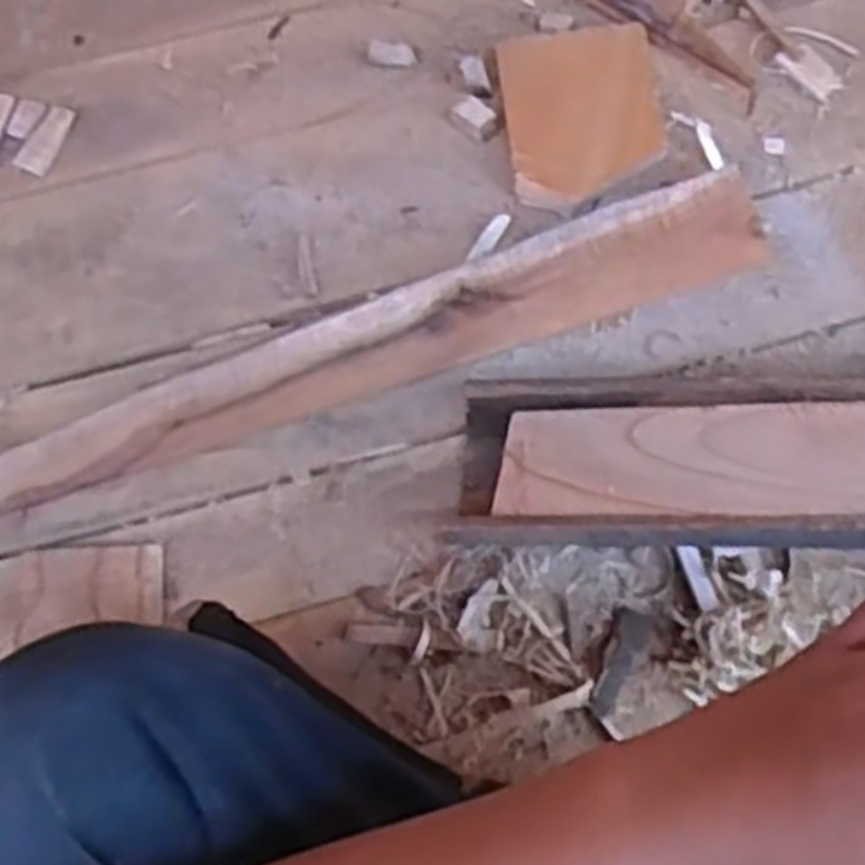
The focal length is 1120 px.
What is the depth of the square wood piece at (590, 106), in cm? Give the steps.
Opposite edges: (581, 28), (580, 206)
Actual size ≈ 10.8 cm
Size in pixels = sqrt((581 - 580)^2 + (206 - 28)^2) = 178 px
Distance from the camera = focal length * actual size / size in pixels = 1120 * 10.8 / 178 = 68.0 cm
